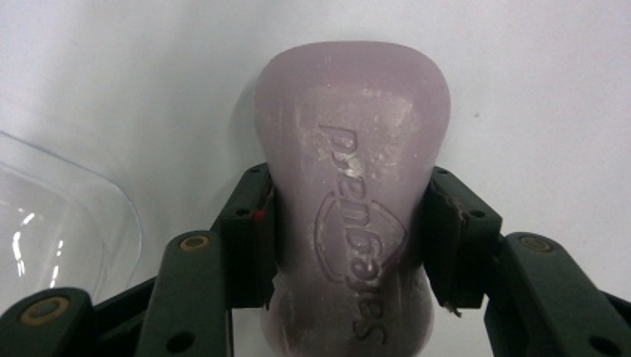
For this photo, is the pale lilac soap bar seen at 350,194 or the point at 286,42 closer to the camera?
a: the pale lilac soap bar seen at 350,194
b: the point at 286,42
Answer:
a
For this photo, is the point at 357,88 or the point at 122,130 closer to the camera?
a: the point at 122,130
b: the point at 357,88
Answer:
b
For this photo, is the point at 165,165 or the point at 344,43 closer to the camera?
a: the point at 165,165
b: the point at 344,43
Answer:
b
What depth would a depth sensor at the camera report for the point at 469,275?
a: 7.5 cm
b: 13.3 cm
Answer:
a
